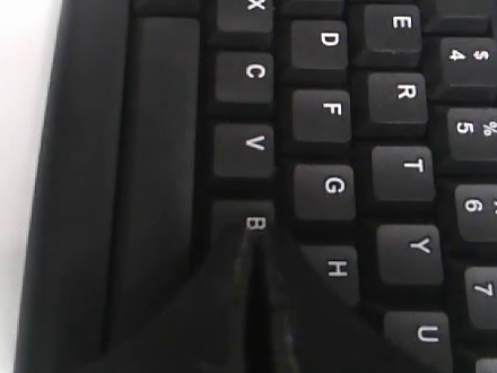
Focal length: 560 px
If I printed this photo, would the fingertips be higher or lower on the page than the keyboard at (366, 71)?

In the photo, the fingertips appear lower than the keyboard at (366, 71).

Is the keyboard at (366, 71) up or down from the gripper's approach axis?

Move the gripper up.

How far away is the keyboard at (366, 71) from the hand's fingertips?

The keyboard at (366, 71) is 6.2 cm away.

